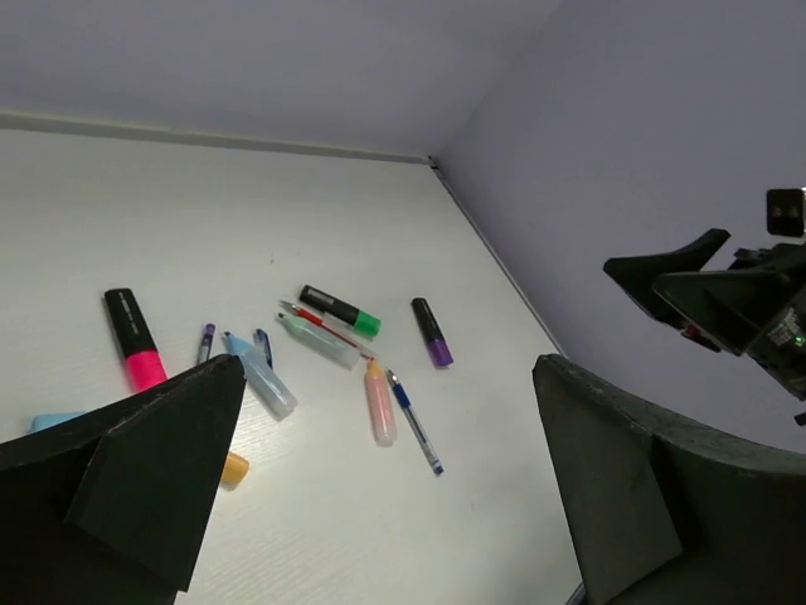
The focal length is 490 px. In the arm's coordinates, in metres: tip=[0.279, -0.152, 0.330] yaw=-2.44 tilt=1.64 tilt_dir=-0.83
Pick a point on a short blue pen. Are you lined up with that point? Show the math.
Short blue pen: at (396, 385)
Where the gripper would land if it went straight down: (155, 600)
Gap right in the image ≈ 0.191 m
Gap up in the image ≈ 0.250 m
Image right, in the arm's axes = (cos(yaw), sin(yaw)) = (cos(-2.44), sin(-2.44)) = (-0.764, -0.645)
Image up, in the arm's axes = (-sin(yaw), cos(yaw)) = (0.645, -0.764)
Move = gap right · image right + gap up · image up = 0.191 · (-0.764, -0.645) + 0.250 · (0.645, -0.764) = (0.015, -0.314) m
Goal = tip + move = (0.279, -0.152) + (0.015, -0.314) = (0.294, -0.466) m
Length of the move = √(0.015² + (-0.314)²) = 0.314 m
Lined up (within 0.02 m)? 0.314 ≥ 0.02, so no
